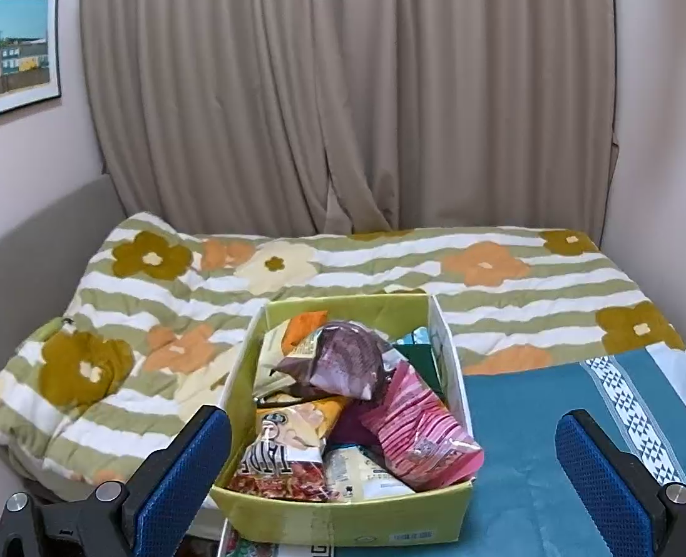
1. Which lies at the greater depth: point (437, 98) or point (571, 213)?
point (571, 213)
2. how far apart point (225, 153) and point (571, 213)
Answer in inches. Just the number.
58.1
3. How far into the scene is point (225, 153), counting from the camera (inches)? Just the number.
55.8
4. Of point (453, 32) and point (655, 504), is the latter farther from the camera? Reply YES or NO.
NO.
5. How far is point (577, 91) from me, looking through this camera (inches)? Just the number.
46.9
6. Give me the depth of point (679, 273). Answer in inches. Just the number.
36.8
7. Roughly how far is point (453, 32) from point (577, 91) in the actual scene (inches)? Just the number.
21.7
